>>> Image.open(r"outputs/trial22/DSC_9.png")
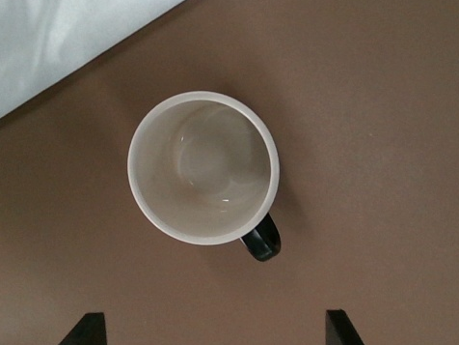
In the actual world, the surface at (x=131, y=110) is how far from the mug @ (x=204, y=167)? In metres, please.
0.079 metres.

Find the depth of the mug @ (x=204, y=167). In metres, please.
0.319 metres.

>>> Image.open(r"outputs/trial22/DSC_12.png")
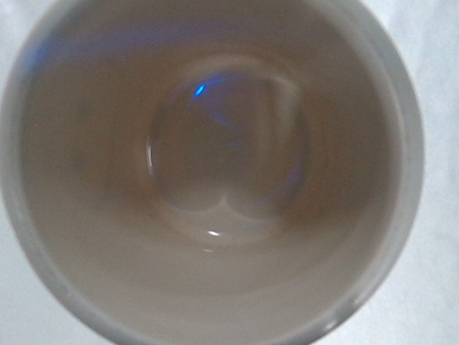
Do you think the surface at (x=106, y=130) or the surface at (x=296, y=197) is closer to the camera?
The surface at (x=106, y=130).

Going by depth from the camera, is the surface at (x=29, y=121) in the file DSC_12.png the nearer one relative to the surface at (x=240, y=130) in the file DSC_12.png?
Yes.

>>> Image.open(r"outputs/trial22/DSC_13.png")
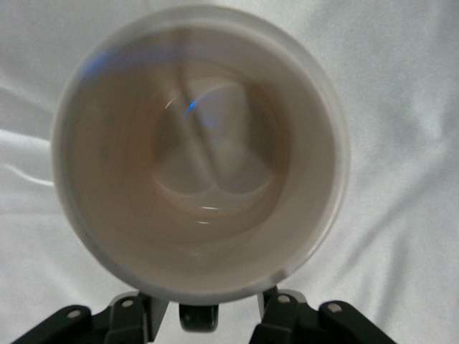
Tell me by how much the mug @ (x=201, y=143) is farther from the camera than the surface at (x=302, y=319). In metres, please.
0.057 metres.

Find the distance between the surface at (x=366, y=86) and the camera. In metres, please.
0.172 metres.

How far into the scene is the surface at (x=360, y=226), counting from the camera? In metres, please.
0.185 metres.

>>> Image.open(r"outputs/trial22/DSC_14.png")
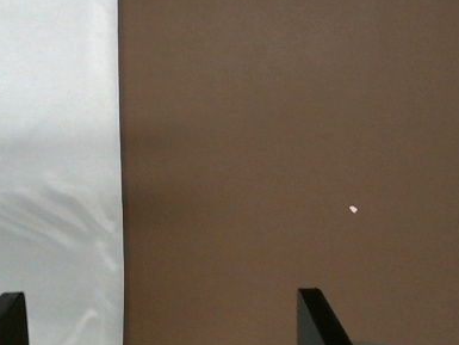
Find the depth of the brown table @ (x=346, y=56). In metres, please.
0.580 metres.

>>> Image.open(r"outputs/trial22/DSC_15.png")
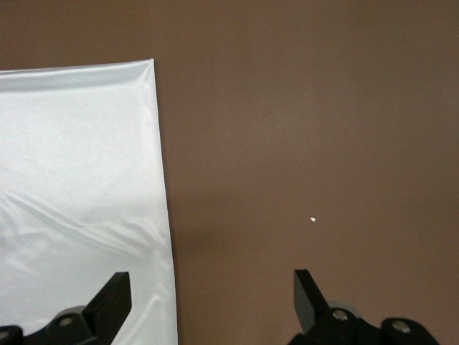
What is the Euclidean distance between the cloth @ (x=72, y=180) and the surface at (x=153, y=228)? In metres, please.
0.197 metres.

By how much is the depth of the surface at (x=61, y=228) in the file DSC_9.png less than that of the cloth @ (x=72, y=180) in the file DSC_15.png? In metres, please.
0.231 metres.

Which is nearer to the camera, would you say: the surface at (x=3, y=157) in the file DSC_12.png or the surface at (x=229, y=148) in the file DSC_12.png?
The surface at (x=3, y=157) in the file DSC_12.png.

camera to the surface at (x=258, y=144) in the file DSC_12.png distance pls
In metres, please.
0.164 metres.

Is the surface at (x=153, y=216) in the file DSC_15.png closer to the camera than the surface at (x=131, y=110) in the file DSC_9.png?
No.

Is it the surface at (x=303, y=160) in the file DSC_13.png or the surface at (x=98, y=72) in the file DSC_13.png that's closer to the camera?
The surface at (x=98, y=72) in the file DSC_13.png.

